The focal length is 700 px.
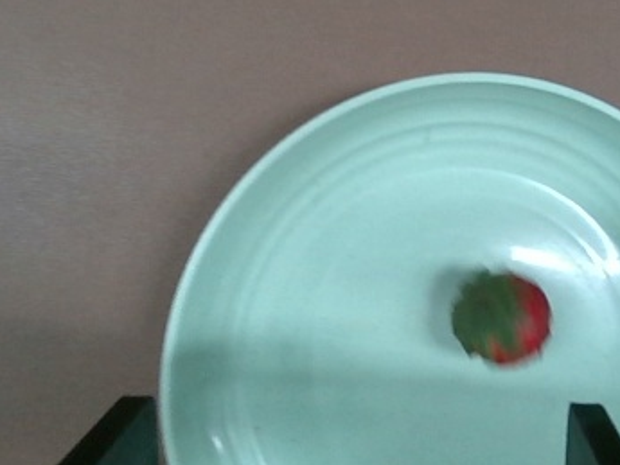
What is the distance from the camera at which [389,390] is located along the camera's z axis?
0.242m

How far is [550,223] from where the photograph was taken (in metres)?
0.237

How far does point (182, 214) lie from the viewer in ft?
0.809

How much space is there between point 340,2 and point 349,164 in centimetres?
6.0

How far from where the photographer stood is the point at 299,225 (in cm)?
23.4

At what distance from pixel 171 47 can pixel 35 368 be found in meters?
0.117

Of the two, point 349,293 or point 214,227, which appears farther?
point 349,293

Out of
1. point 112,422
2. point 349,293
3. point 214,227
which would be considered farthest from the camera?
point 349,293

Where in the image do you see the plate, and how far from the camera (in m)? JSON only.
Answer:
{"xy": [365, 209], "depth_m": 0.238}

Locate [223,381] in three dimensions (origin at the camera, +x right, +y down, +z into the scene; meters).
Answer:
(-0.027, 0.048, 0.234)

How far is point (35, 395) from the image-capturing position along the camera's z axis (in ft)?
0.820

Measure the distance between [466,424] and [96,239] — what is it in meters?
0.141

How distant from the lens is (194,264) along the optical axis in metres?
0.219

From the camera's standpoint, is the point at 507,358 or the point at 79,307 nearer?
the point at 507,358

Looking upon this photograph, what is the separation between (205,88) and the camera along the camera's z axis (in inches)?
9.64

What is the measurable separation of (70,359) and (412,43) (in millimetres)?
159

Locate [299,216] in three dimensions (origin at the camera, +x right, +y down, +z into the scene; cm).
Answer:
(-0.3, -0.6, 23.3)

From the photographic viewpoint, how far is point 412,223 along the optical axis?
0.783 feet
